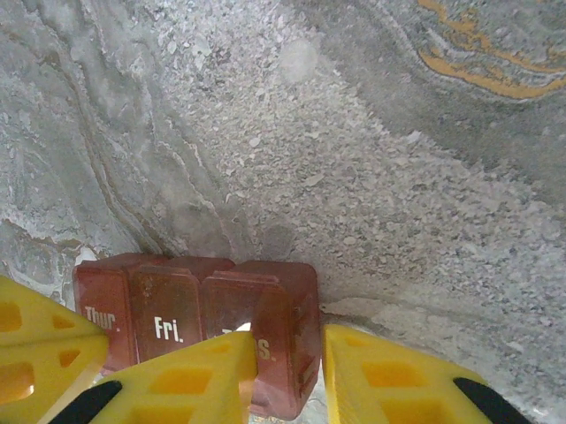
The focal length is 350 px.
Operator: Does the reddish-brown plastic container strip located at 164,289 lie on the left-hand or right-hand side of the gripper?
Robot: left
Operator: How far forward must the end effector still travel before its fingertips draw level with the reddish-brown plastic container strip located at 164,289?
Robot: 0.6 in
